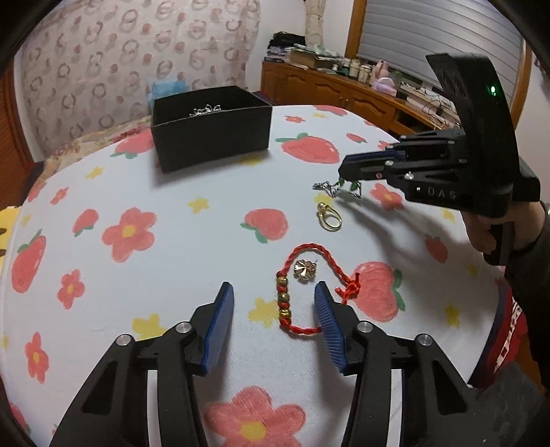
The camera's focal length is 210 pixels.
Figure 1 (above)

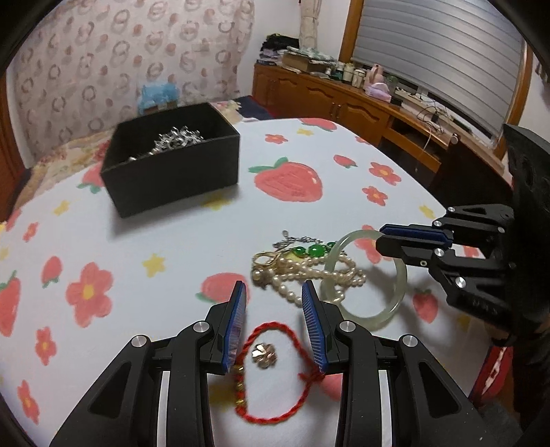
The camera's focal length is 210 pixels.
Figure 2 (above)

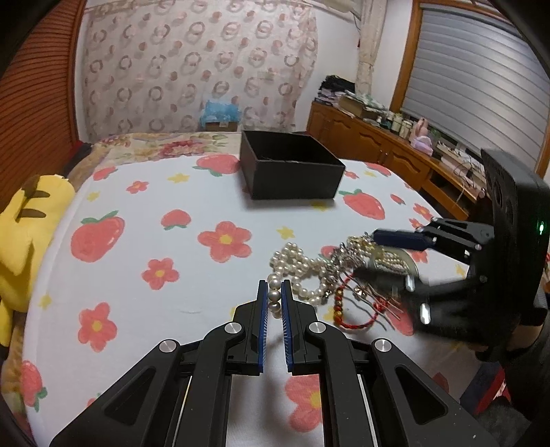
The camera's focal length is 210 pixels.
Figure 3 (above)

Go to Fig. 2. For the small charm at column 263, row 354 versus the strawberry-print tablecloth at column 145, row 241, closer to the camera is the small charm.
